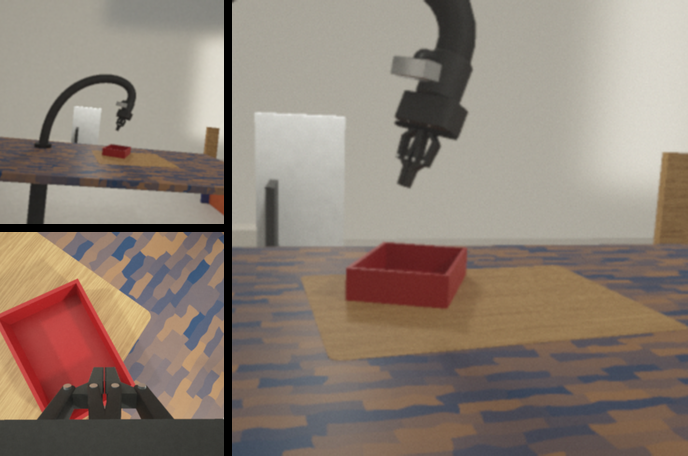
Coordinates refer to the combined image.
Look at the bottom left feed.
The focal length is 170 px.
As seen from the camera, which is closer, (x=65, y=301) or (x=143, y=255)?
(x=65, y=301)

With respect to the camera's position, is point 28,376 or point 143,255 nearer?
point 28,376

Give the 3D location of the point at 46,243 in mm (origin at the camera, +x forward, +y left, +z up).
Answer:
(256, 103, 158)

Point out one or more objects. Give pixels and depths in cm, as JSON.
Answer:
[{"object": "tray", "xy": [59, 343], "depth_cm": 24.0}]

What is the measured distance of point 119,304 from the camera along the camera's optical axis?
26.7cm

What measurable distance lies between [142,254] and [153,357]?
0.572 ft

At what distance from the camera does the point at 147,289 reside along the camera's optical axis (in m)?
0.280

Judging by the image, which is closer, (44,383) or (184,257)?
(44,383)

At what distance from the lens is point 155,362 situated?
26.9 cm

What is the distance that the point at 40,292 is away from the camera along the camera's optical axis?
9.68 inches

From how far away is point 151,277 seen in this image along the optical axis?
0.931 feet

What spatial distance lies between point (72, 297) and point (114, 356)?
0.111 meters

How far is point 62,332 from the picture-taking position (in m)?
0.243

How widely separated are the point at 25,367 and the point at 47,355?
0.127 ft

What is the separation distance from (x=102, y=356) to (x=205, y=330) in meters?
0.180

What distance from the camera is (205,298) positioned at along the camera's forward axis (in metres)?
0.299

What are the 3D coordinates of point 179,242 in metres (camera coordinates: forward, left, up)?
(0.302, -0.119, 0.179)

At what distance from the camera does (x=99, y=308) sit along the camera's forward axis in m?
0.261
